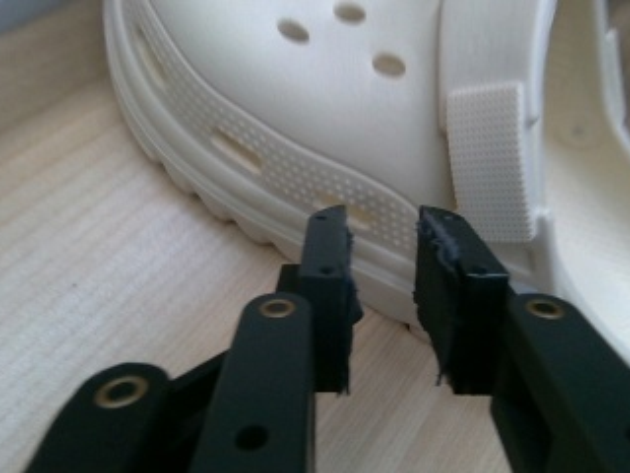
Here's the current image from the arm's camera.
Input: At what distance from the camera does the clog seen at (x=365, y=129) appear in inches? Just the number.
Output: 4.9
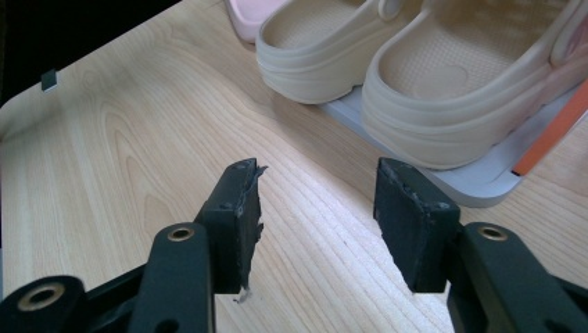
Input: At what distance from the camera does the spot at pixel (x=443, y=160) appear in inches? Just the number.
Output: 7.0
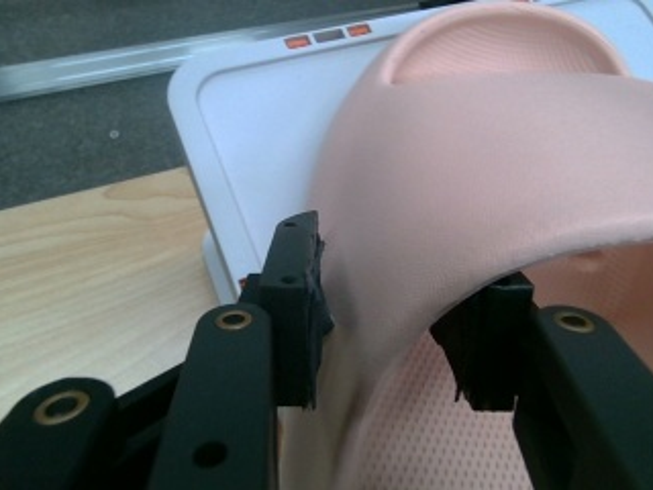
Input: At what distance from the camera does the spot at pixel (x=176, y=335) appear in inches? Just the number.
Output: 11.4
